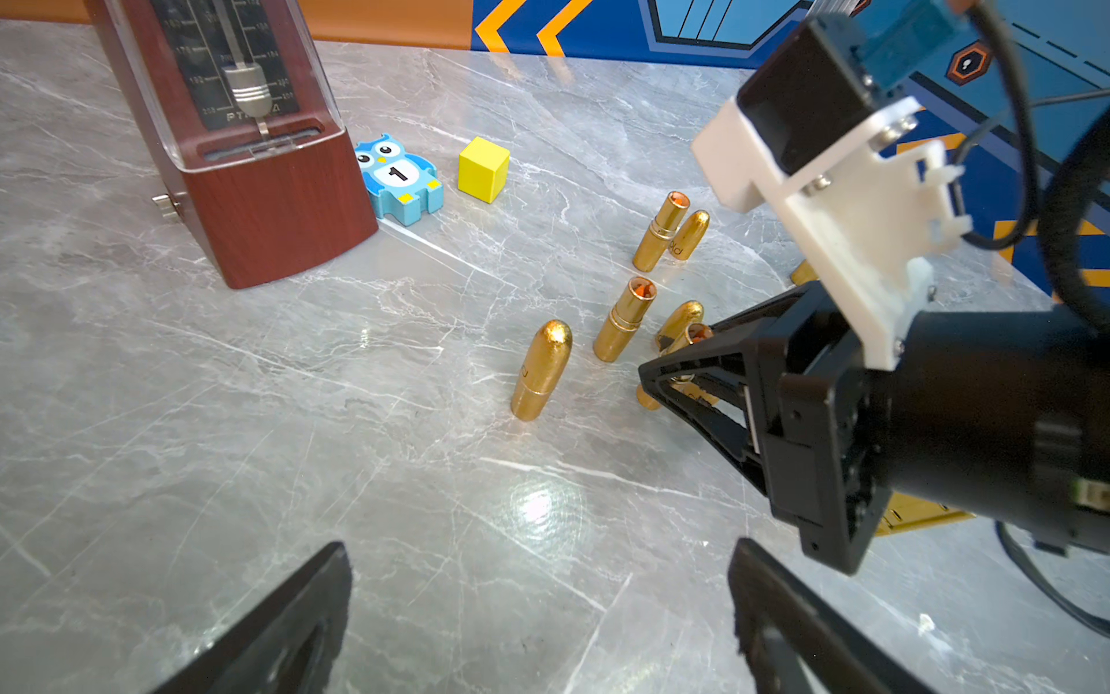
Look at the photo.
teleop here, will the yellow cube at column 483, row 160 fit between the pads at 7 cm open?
Yes.
